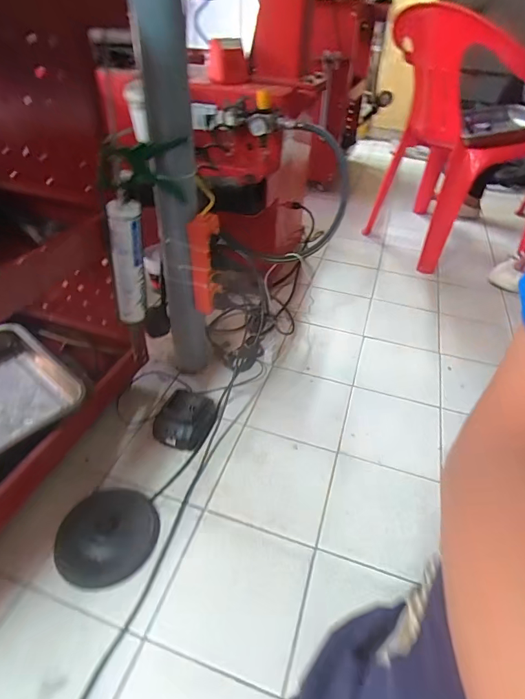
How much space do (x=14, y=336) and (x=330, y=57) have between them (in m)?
1.44

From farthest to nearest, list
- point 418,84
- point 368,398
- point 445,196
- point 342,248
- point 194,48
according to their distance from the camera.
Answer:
point 194,48 > point 342,248 > point 445,196 > point 418,84 > point 368,398

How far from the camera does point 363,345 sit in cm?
105.9

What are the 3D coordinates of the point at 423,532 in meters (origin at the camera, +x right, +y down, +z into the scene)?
(0.274, 0.310, 0.684)

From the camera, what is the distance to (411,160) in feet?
7.27

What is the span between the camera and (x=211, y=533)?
0.67m

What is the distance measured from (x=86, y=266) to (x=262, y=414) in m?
0.46

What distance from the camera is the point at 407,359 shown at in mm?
1027

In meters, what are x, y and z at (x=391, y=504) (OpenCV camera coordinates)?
(0.232, 0.280, 0.725)

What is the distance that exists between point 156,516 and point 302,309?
68.8 centimetres

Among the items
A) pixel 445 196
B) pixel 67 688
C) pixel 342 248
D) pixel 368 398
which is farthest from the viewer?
pixel 342 248

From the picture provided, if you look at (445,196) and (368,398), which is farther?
(445,196)

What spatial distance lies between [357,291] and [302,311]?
0.22m

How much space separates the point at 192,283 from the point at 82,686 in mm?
620

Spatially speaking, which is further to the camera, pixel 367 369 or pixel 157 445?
pixel 367 369

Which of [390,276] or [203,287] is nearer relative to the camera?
[203,287]

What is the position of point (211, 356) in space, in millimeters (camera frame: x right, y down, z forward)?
(-128, 17, 1002)

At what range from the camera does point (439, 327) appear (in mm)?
1117

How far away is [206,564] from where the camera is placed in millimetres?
629

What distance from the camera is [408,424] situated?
864mm

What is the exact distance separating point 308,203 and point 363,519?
4.918ft

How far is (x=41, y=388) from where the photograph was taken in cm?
75.0

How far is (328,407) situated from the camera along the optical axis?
2.930 ft
